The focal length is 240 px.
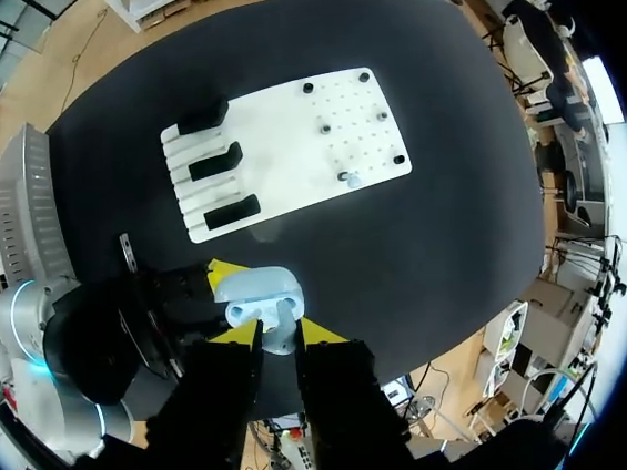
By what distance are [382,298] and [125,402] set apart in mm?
560

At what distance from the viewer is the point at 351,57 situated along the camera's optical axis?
256mm

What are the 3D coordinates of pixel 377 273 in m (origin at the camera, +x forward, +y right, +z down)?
(0.304, 0.087, 0.051)

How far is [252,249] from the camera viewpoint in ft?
0.913

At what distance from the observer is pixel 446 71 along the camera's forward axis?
0.276 metres

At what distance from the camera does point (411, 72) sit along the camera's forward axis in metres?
0.269

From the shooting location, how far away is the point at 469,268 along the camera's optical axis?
326 mm

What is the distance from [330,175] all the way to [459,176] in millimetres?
209

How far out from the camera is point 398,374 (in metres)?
0.338

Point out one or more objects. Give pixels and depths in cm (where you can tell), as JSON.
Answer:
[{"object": "case", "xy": [262, 293], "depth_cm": 12.2}, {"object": "held earbud", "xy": [275, 336]}]

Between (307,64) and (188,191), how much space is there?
0.748ft

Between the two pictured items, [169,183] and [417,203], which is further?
[417,203]

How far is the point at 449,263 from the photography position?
12.52 inches

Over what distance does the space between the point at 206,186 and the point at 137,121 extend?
0.522 ft

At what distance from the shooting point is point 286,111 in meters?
0.255

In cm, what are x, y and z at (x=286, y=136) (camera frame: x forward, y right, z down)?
(26.0, -2.9, -11.6)

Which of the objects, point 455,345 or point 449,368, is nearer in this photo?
point 455,345

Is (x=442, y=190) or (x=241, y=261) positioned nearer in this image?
(x=241, y=261)
